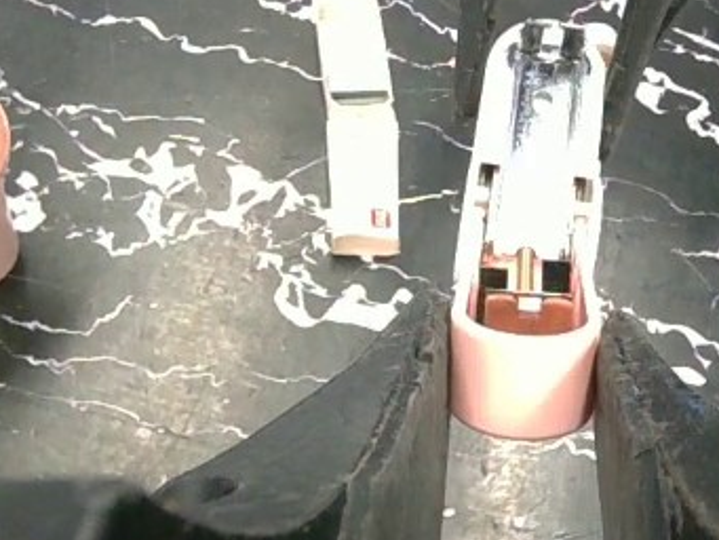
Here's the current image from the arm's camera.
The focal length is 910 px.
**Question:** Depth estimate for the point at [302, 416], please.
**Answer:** 0.100 m.

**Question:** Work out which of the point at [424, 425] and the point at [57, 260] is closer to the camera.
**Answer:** The point at [424, 425].

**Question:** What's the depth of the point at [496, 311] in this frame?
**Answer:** 0.139 m.

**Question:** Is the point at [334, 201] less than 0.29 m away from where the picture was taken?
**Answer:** No.

